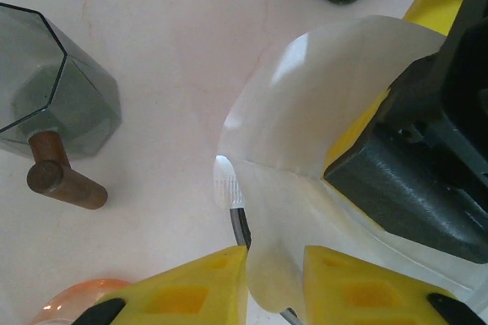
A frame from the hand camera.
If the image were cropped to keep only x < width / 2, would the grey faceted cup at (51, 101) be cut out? no
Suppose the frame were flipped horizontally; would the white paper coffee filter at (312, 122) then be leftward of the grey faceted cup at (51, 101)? yes
